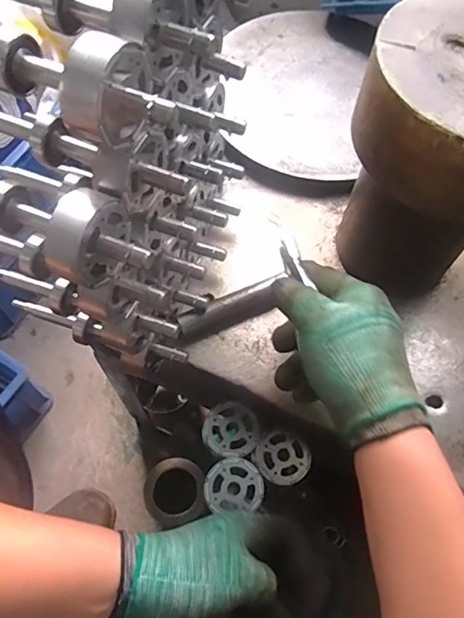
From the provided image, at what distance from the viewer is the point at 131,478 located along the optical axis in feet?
2.73

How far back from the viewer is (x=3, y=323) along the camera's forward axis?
919mm

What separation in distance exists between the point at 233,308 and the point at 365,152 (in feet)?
0.59

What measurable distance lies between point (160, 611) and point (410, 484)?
0.19 m

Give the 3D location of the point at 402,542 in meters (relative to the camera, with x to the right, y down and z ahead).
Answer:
(0.097, 0.133, 0.280)

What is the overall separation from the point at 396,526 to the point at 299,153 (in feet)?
1.25

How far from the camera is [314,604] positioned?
0.75 metres

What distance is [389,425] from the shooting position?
0.29 metres

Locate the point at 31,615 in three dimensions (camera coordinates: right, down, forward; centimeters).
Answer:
(-13.1, 20.1, 32.9)

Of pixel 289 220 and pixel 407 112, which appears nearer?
pixel 407 112

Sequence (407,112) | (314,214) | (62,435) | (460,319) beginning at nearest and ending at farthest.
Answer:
(407,112)
(460,319)
(314,214)
(62,435)

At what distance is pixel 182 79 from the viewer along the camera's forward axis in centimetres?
32.2

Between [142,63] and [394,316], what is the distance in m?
0.22

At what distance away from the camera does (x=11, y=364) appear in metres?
0.77

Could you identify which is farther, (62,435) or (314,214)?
(62,435)

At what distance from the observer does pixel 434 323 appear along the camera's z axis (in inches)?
18.56

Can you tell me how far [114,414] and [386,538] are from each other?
2.160ft

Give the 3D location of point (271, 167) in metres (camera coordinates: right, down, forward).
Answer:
(0.042, -0.149, 0.527)

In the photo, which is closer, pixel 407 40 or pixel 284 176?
pixel 407 40

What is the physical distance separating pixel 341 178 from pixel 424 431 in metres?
0.31

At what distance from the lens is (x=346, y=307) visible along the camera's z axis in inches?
12.96

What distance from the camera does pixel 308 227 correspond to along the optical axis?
0.52m

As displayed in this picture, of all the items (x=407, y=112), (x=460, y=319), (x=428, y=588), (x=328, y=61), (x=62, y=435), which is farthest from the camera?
(x=62, y=435)
